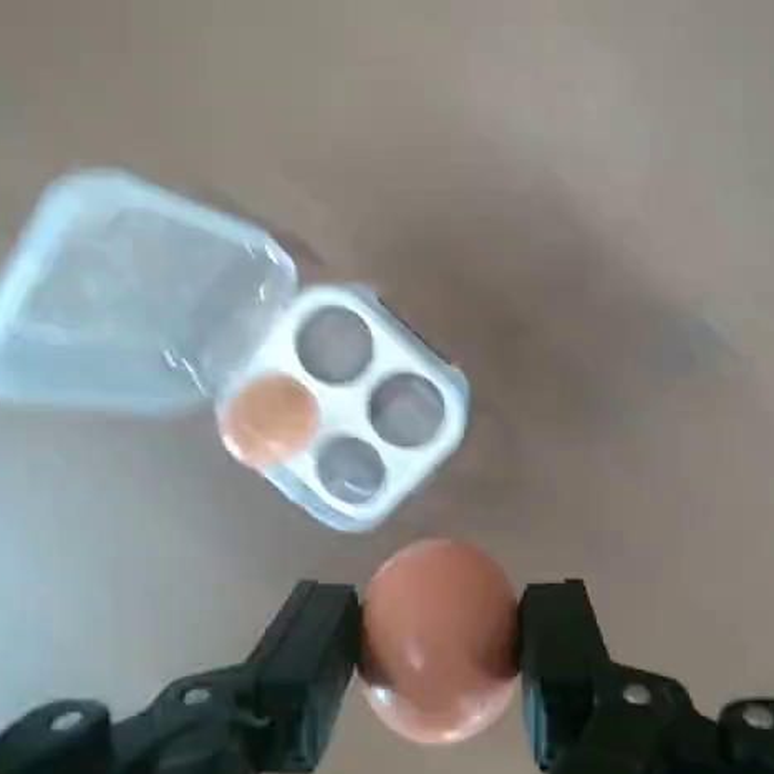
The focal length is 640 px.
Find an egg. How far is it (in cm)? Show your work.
Location: (438, 662)
Opposite edges: (363, 642), (514, 642)
Apparent size = 514 - 363 = 151 px
True size ≈ 3.1 cm
Depth = focal length · true size / apparent size = 640 · 3.1 / 151 = 13.1 cm
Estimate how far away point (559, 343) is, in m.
0.323
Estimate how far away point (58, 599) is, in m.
0.417
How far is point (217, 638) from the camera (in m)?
0.411
